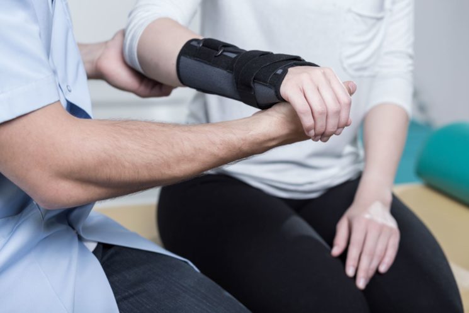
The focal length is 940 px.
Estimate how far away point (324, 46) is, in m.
1.691
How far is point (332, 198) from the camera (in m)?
1.721
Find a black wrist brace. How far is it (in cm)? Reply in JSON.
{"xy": [235, 71], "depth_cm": 140.5}
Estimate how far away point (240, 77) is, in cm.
139.3
